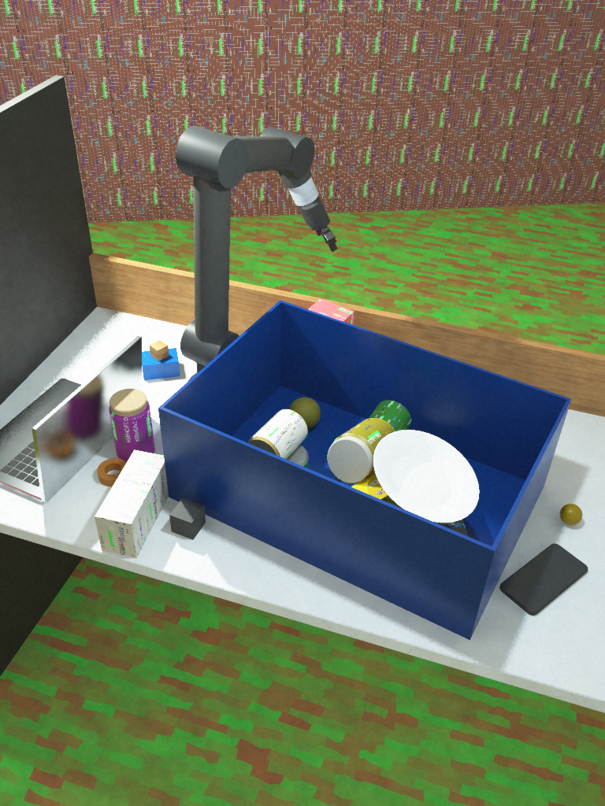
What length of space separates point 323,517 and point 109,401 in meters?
0.484

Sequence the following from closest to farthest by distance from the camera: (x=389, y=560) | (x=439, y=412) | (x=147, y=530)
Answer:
(x=389, y=560) → (x=147, y=530) → (x=439, y=412)

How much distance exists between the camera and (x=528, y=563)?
4.540 ft

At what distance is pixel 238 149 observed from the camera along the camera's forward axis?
1.387 meters

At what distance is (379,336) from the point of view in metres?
1.535

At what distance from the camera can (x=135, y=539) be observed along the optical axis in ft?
4.451

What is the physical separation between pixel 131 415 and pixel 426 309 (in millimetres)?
1976

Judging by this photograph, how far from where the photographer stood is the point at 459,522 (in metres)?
1.372

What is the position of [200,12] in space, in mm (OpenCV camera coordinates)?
(-412, -1580, 3213)

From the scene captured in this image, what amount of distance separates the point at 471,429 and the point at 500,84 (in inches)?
101.14

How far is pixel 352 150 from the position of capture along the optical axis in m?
3.675

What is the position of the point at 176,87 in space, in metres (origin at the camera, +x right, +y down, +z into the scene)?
(-0.539, -1.344, 3.389)

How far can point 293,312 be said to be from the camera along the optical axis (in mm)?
1615

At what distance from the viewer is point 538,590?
134.0 cm

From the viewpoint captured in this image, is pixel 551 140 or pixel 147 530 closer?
pixel 147 530

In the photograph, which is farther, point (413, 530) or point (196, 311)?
point (196, 311)

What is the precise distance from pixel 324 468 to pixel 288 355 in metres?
0.274
